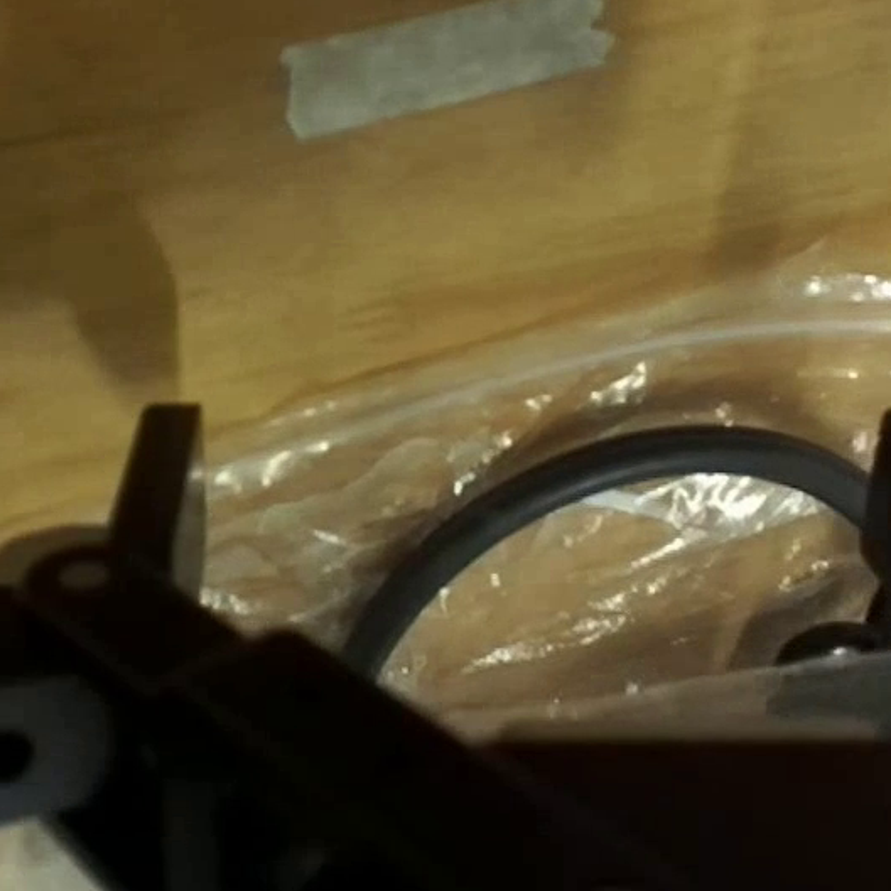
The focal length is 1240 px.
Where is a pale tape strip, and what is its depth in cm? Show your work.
Pixel: (449, 58)
Endpoints: (286, 96), (600, 22)
Size in the image = √((600 − 286)² + (96 − 22)²) = 323 px
Real size ≈ 3.9 cm
Depth = focal length × real size / size in the image = 1240 × 3.9 / 323 = 15.0 cm
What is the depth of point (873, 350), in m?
0.205
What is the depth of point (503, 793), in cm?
7.8
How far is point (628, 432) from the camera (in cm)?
20.3
